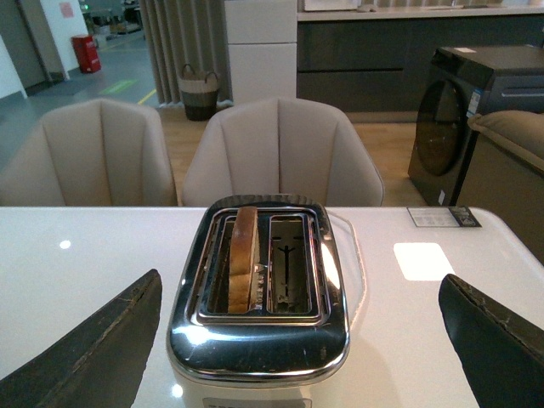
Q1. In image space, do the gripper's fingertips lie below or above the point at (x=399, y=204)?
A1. Below.

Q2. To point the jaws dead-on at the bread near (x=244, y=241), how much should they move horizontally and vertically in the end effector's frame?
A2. Left: 1.3 inches, then down: 4.5 inches.

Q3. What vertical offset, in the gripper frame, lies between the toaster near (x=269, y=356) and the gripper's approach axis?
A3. Down: 6.1 inches.

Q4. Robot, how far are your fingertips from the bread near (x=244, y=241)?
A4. About 8.5 inches.

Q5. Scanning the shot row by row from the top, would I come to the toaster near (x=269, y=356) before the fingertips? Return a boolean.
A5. False.

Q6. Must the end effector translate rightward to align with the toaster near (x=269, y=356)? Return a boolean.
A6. False

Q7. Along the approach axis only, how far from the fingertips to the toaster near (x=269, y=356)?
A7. About 3.5 inches.

